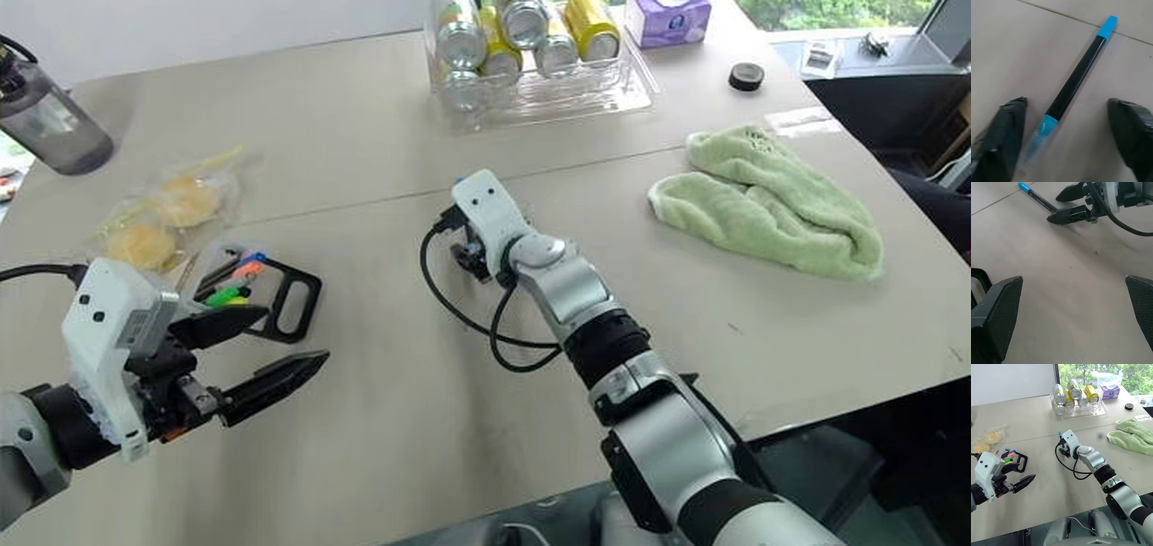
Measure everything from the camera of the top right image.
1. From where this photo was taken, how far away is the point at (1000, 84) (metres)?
I'd say 0.108 metres.
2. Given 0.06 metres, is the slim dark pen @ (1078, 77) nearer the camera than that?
No.
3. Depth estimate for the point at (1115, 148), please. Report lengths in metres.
The point at (1115, 148) sits about 0.090 metres away.
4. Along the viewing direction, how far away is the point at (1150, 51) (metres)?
The camera is 0.132 metres from the point at (1150, 51).
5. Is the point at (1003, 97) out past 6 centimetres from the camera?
Yes.
